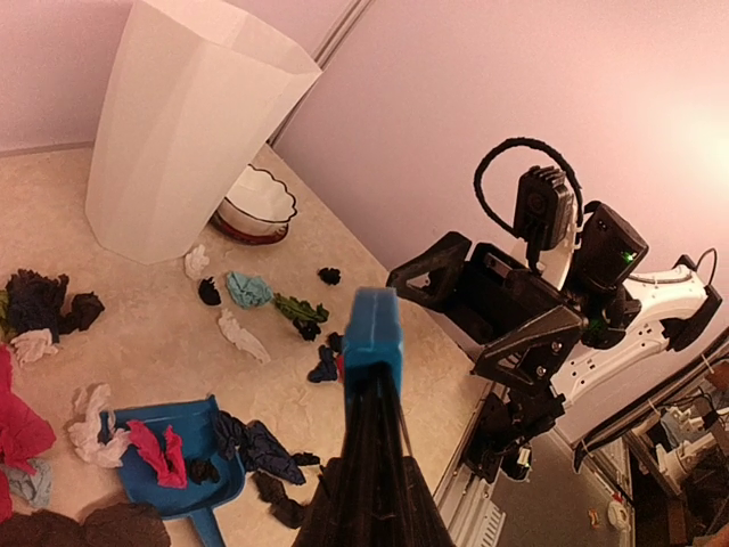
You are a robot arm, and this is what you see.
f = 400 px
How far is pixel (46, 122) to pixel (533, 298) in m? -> 0.651 metres
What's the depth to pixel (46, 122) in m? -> 0.428 metres from the camera.
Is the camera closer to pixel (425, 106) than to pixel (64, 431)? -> no
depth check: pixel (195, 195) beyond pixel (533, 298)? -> yes
